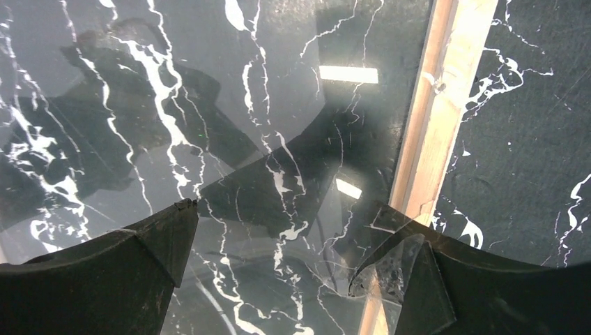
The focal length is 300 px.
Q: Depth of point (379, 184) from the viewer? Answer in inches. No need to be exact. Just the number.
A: 7
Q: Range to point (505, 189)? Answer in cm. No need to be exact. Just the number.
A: 17
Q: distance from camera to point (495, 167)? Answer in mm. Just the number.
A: 170
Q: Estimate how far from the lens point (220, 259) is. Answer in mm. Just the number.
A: 222
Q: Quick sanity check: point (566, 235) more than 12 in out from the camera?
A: No
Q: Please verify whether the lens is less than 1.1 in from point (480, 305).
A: No
